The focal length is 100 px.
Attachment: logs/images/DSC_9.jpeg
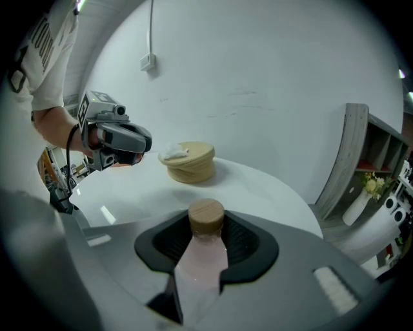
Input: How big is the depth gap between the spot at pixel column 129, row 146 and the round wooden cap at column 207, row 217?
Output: 48 mm.
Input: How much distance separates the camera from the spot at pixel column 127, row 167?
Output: 496 mm.
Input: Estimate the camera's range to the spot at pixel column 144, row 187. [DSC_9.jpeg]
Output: 319 mm.
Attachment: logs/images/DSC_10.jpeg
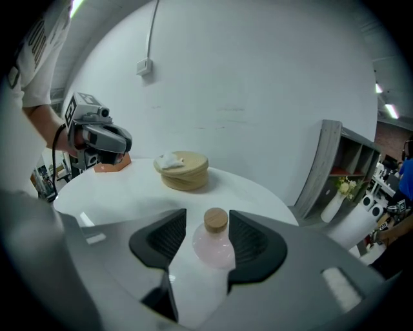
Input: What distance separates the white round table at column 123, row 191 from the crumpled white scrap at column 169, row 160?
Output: 262 mm.
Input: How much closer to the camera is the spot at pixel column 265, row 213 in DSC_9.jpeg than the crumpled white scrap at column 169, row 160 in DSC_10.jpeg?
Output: 114 mm.
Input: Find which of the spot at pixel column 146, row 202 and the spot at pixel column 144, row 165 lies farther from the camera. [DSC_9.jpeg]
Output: The spot at pixel column 144, row 165.
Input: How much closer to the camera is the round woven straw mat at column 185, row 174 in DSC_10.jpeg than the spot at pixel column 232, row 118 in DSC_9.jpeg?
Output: 143 mm.
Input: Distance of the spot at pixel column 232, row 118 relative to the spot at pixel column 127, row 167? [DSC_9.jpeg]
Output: 650 mm.
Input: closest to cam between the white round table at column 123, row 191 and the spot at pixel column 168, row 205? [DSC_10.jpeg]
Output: The spot at pixel column 168, row 205.
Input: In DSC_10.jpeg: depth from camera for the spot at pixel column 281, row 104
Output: 369 mm.
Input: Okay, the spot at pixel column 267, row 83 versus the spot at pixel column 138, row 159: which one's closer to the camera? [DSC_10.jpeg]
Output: The spot at pixel column 267, row 83.
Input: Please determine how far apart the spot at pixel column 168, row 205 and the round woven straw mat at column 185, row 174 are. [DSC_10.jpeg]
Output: 111 mm.
